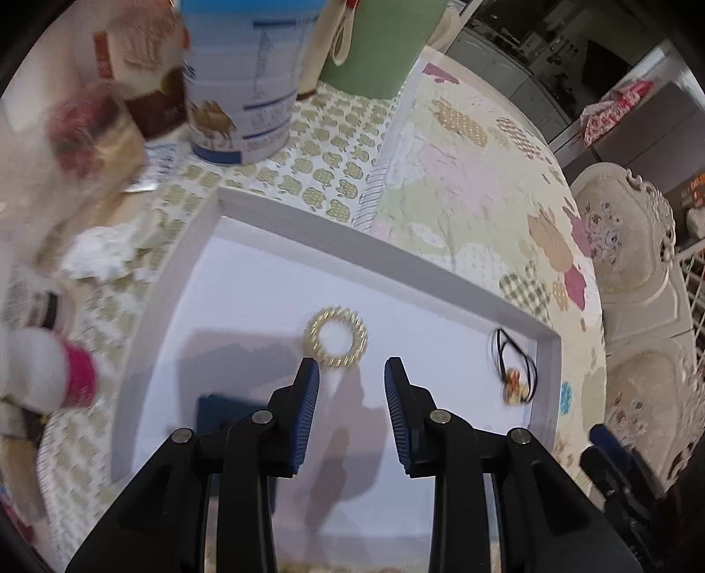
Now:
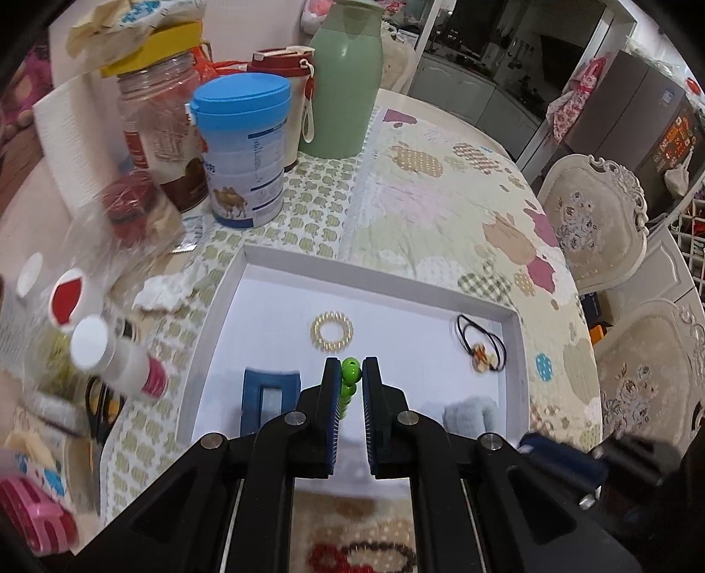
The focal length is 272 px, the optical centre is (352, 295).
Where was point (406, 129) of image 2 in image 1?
[448, 87]
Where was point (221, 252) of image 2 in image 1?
[190, 195]
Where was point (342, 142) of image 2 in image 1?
[379, 75]
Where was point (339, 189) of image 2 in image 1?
[366, 133]
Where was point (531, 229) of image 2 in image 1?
[569, 233]
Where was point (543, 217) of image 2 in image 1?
[579, 220]
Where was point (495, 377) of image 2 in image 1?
[521, 410]
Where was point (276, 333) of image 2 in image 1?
[252, 331]
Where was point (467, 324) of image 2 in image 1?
[506, 342]
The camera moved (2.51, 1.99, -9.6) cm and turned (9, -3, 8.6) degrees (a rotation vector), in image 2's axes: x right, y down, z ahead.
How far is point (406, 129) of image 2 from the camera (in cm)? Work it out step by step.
Match in image 1: (448, 87)
Lens distortion: too large to triangulate
Estimated depth ≈ 54.2 cm
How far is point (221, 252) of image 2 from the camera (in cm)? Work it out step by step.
Match in image 1: (190, 195)
Lens distortion: too large to triangulate
Estimated depth ≈ 29.0 cm
